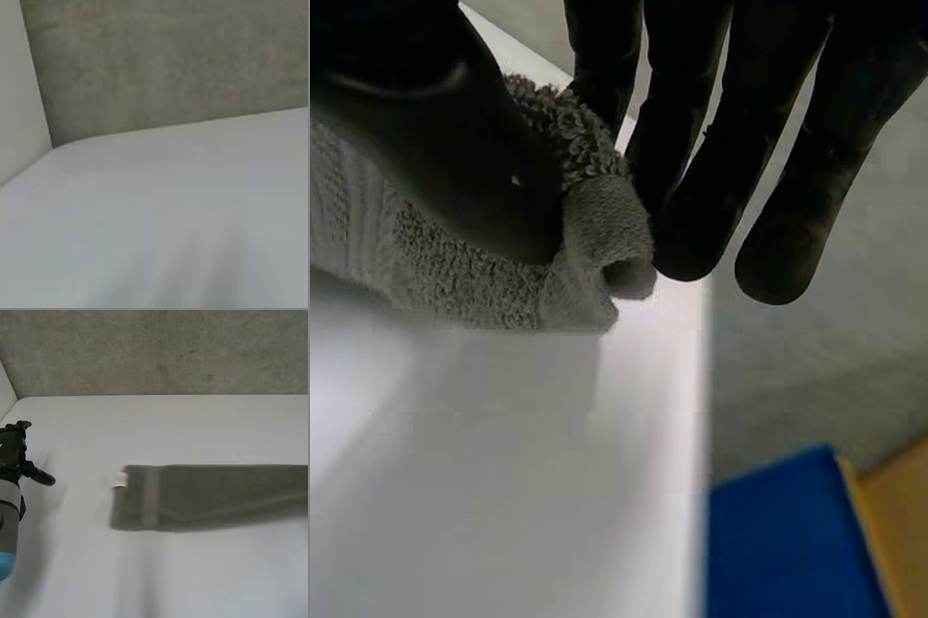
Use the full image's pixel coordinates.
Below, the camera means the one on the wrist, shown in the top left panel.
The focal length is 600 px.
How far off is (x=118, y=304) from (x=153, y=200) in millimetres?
146

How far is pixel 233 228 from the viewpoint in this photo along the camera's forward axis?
0.382 meters

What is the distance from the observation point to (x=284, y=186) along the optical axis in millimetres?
429

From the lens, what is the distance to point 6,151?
627mm

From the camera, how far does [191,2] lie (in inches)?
25.72

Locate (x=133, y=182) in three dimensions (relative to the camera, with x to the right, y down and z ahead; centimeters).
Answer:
(-1.6, 2.3, 51.7)

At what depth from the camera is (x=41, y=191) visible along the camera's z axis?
0.553 meters

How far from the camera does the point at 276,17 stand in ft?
2.086

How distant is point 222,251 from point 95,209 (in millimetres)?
147

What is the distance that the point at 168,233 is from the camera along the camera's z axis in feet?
1.298

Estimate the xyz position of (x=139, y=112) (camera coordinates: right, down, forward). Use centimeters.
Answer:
(-1.5, -4.9, 70.7)

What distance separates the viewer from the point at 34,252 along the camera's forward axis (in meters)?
0.418

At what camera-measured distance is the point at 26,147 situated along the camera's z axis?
2.184ft

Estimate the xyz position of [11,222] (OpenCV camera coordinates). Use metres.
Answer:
(-0.107, 0.051, 0.493)
